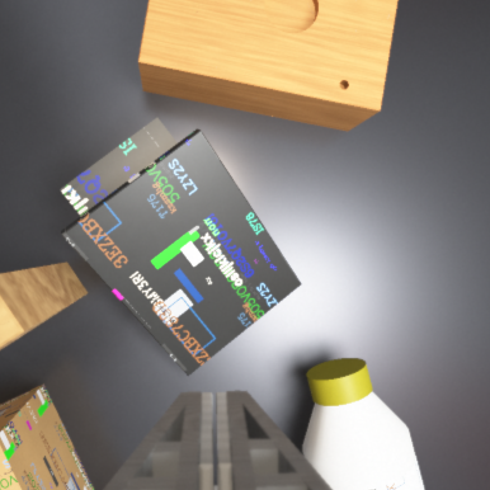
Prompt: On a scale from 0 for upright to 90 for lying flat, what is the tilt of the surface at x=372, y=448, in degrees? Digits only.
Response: 60

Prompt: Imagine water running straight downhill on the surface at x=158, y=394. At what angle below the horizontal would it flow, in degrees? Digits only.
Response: 0

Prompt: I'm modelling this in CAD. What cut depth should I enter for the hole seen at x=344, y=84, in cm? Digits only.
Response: 0.6

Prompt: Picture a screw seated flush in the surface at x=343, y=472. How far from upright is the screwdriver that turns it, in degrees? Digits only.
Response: 34

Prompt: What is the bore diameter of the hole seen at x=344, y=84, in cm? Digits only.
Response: 0.5

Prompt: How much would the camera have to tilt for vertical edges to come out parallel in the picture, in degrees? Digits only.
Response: 81

